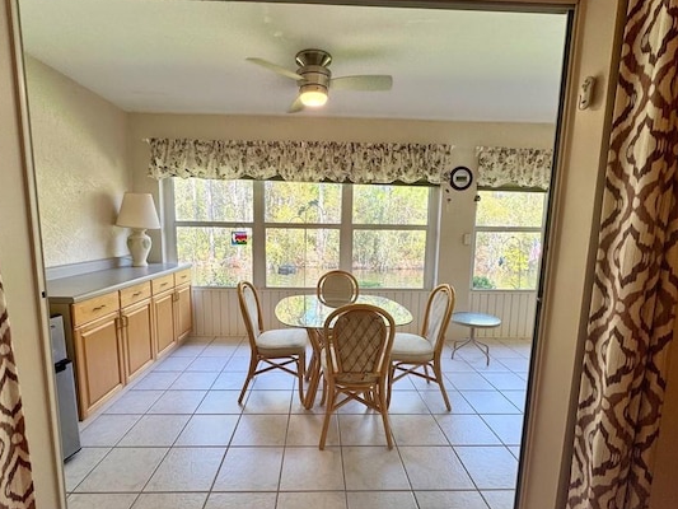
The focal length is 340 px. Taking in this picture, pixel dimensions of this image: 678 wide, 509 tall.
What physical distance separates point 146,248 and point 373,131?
2602mm

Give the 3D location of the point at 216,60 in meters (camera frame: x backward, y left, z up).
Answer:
(-2.32, 0.82, 1.29)

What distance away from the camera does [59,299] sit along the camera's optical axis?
1.91 metres

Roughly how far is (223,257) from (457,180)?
2.70m

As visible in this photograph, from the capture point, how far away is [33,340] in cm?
114

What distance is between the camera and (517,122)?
3.75 m

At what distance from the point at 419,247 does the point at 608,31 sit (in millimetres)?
2933

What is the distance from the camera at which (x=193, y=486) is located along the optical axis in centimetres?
162

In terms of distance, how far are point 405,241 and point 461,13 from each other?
7.77ft

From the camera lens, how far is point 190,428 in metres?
2.10

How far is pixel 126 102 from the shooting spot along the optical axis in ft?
10.5

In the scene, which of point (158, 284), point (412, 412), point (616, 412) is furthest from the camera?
point (158, 284)

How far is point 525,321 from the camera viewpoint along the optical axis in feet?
13.1

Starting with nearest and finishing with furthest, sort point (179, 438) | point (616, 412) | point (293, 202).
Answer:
point (616, 412) < point (179, 438) < point (293, 202)

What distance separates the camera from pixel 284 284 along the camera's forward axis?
3860mm

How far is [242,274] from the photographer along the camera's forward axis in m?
3.81

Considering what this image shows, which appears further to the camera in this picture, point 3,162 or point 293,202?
point 293,202

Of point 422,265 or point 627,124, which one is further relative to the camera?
point 422,265

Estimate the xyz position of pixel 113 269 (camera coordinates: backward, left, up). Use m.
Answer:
(-3.11, 2.10, -0.14)

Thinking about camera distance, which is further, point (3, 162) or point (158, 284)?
point (158, 284)

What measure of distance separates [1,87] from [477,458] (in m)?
2.63

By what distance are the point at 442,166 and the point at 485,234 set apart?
94 centimetres

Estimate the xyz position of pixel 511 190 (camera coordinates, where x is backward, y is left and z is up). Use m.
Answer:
(-3.90, -1.90, 0.70)
